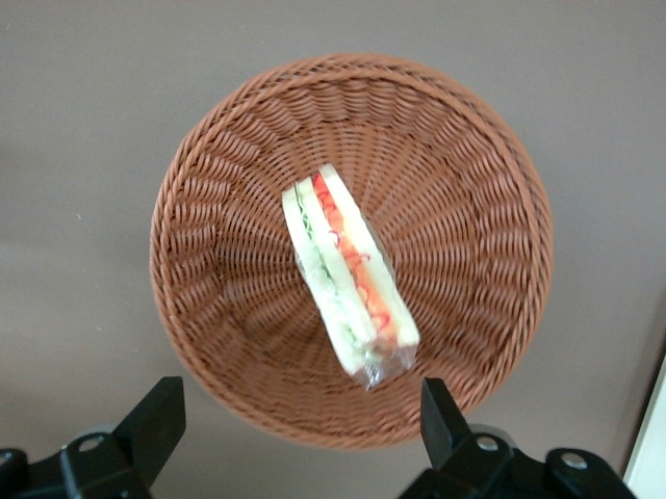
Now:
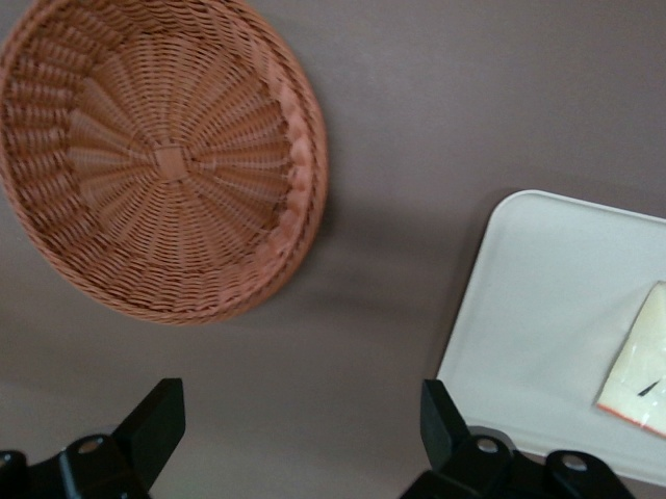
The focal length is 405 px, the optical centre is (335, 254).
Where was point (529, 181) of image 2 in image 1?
out of view
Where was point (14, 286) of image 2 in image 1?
[120, 407]
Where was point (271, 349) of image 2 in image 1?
hidden
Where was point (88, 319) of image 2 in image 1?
[211, 441]
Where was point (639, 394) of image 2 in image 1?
out of view
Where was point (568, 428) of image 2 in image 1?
out of view
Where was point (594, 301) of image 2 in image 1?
out of view
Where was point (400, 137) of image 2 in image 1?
[588, 225]
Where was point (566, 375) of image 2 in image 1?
out of view
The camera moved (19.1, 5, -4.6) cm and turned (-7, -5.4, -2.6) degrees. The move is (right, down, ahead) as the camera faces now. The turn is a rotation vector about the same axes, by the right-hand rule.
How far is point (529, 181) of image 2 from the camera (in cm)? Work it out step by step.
Match in image 1: out of view, so can't triangulate
Depth ≈ 36.1 cm
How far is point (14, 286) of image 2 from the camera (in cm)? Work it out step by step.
Match in image 1: (120, 407)
Lens distortion: small
Corrected for the turn = (120, 407) rotated by (7, 5.4, 2.6) degrees = (168, 339)
Parallax in x = 168 - 14 = 154 px
Pixels from centre = 168 - 335 = -167 px
Depth = (focal length × move right - pixels from centre × move ahead) / parallax = (405 × 19.1 - (-167) × (-4.6)) / 154 = (7735.5 - 768.2) / 154 = 6967.3 / 154 = 45.2 cm
